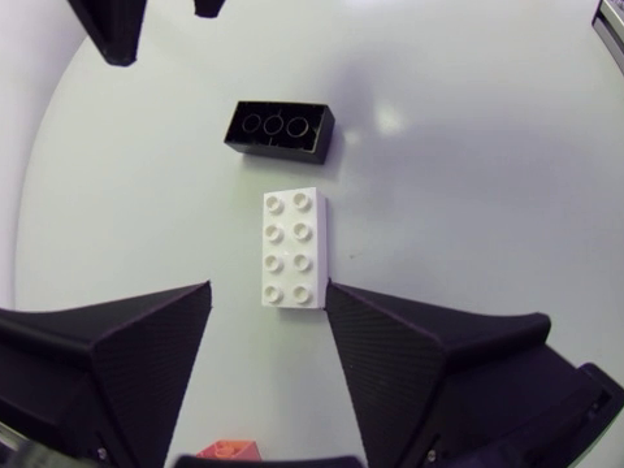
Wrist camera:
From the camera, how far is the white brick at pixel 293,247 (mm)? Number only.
167
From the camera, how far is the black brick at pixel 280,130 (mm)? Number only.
166
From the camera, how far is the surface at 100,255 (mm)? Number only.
236
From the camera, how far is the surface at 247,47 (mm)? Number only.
214
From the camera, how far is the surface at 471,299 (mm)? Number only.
141
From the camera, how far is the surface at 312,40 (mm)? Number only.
194
